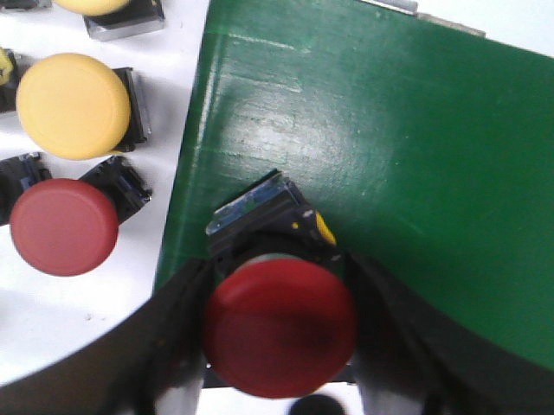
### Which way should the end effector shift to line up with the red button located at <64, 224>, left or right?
left

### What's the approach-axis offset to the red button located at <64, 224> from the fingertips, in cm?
5.0 cm

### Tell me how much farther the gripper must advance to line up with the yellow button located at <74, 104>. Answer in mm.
62 mm

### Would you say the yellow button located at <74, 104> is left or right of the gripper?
left

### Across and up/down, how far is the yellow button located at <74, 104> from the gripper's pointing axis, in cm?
left 7.3 cm / up 4.6 cm

